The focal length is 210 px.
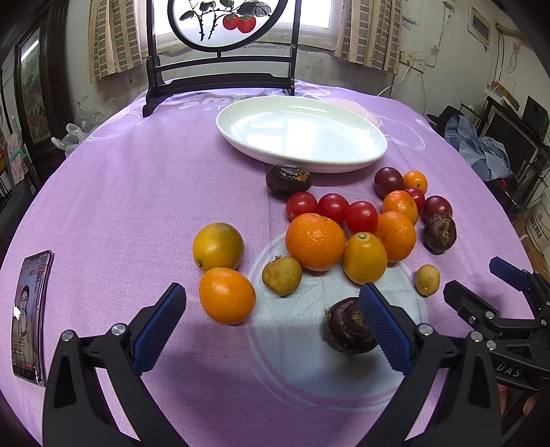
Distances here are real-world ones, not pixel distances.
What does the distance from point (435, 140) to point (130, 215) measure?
61.0 cm

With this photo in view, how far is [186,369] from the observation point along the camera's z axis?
109mm

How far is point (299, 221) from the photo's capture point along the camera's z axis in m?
0.151

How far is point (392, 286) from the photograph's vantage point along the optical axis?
0.157m

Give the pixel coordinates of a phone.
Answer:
[29,316]

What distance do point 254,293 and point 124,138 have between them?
14.46 inches

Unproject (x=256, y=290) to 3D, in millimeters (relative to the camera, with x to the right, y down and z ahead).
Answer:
(-11, 47, 153)

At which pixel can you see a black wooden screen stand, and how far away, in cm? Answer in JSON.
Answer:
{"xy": [220, 82], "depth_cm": 41.2}

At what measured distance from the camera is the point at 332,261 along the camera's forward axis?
0.479 feet

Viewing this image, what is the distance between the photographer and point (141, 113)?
15.27 inches

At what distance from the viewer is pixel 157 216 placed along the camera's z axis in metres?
0.190

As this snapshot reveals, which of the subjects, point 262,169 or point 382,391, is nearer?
point 382,391

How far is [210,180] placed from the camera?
227mm

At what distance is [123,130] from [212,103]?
7.82 inches

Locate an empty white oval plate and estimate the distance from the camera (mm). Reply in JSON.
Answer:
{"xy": [343, 161], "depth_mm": 203}

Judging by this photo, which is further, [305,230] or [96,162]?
[96,162]

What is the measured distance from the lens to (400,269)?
0.169m

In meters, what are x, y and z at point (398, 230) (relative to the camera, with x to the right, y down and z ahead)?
(0.104, 0.004, 0.151)

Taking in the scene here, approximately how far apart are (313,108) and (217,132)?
0.196 m

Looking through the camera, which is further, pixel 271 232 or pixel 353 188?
pixel 353 188
